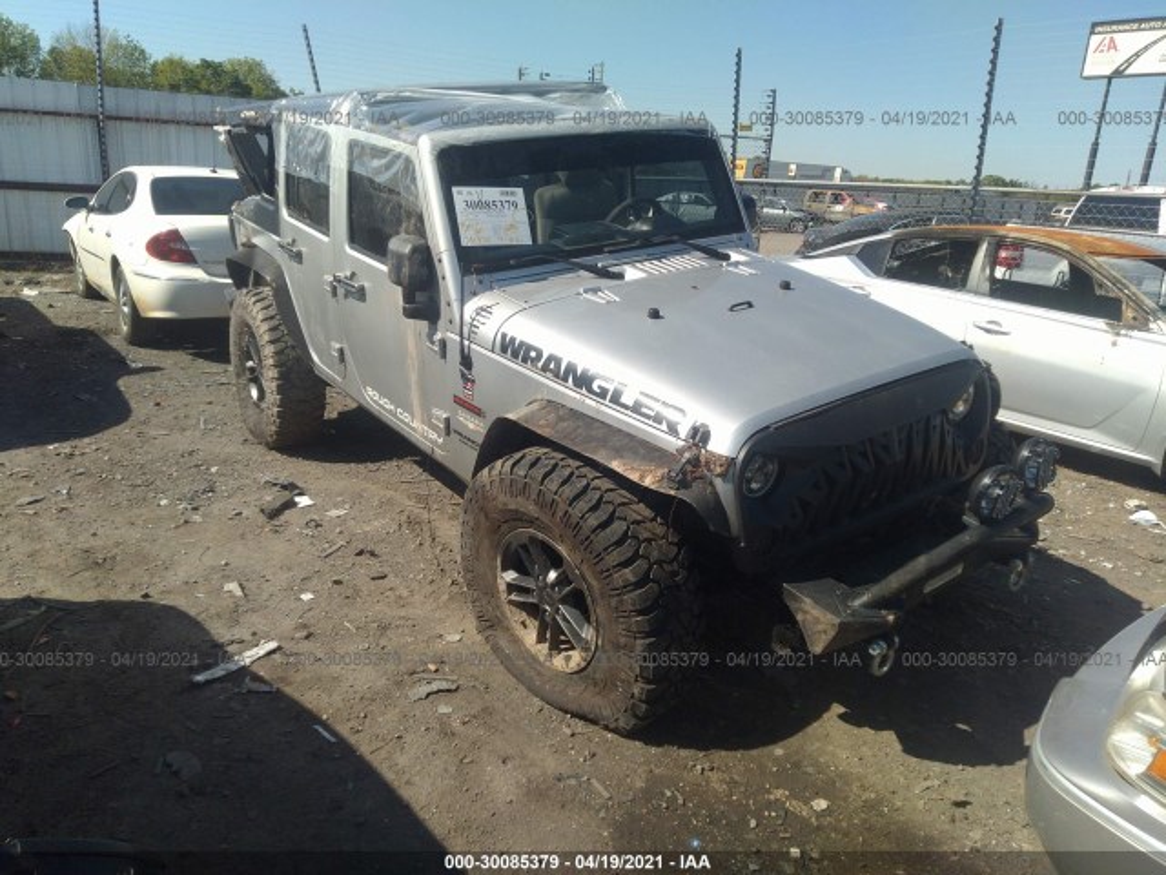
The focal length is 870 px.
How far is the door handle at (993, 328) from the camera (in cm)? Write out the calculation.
Opposite edges: (971, 326), (1009, 329)
Actual size: about 26.5 cm
Size in the image = sqrt((1009 - 971)^2 + (329 - 326)^2) = 38 px
Depth = focal length * actual size / size in the image = 870 * 26.5 / 38 = 606.7 cm
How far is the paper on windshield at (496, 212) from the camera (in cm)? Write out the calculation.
Opposite edges: (456, 218), (529, 218)
Actual size: about 32.4 cm
Size in the image = 529 - 456 = 73 px
Depth = focal length * actual size / size in the image = 870 * 32.4 / 73 = 386.1 cm
